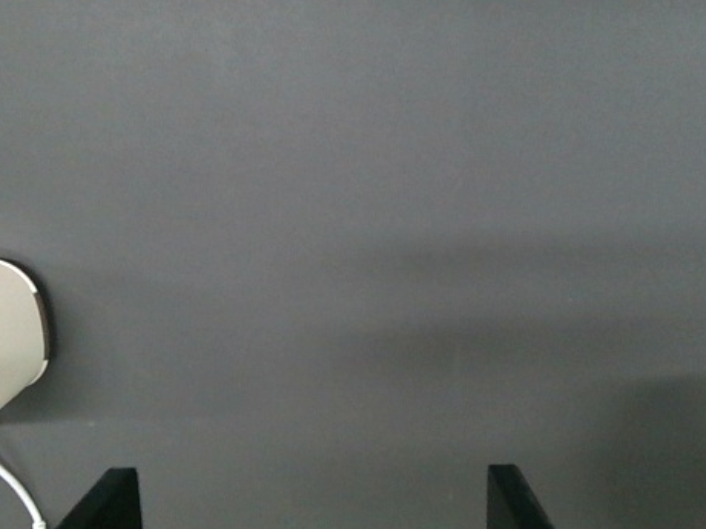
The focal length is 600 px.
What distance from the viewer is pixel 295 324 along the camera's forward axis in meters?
0.585

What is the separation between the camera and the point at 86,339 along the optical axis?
1.931 feet

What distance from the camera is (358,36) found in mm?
515

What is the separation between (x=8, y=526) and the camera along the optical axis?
0.647 meters

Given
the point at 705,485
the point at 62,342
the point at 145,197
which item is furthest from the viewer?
the point at 705,485

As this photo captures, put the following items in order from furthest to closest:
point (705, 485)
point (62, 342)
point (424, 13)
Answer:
point (705, 485) > point (62, 342) > point (424, 13)

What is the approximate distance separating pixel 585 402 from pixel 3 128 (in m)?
0.618

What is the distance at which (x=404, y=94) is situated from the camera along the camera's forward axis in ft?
1.731

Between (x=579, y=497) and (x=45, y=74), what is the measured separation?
0.676 meters

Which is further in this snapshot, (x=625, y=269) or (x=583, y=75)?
(x=625, y=269)

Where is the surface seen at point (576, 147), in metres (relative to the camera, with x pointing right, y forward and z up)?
(0.202, 0.540, 0.105)

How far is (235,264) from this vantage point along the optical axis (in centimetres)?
56.8

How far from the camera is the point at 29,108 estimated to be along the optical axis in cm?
53.0

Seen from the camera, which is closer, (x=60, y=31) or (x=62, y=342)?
(x=60, y=31)

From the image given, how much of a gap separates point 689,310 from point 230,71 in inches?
19.34

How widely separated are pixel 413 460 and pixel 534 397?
0.143m

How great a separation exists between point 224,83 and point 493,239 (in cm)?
28.3

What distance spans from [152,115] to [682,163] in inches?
18.98

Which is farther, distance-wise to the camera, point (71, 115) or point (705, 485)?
point (705, 485)

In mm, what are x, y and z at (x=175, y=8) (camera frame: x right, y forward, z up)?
(-151, 509, 218)

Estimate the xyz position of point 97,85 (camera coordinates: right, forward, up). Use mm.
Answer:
(-225, 525, 158)

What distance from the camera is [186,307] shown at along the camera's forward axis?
0.580 metres

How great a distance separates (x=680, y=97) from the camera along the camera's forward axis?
1.735 feet
